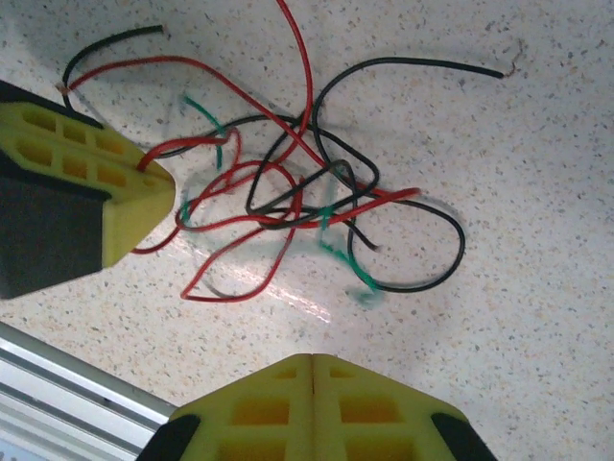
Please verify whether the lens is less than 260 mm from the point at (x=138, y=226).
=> Yes.
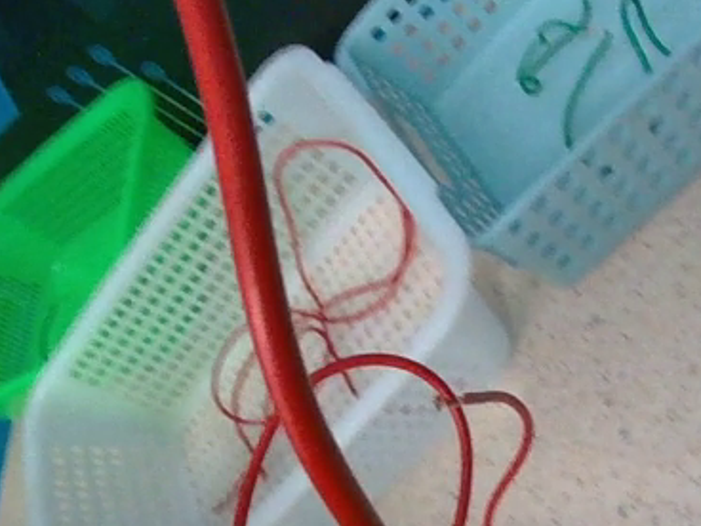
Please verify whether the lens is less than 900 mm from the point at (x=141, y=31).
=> Yes.
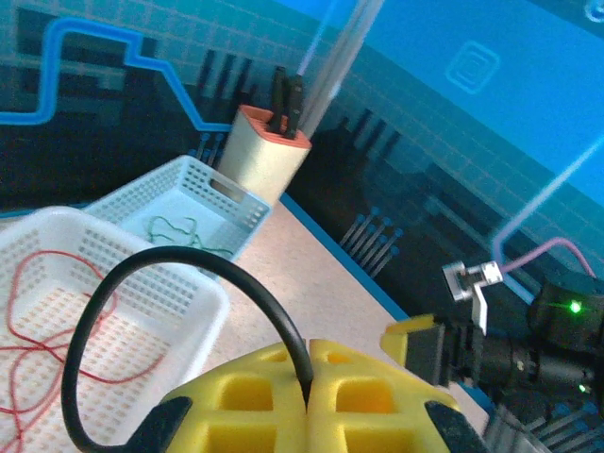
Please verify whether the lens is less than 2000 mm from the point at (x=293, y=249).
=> Yes.
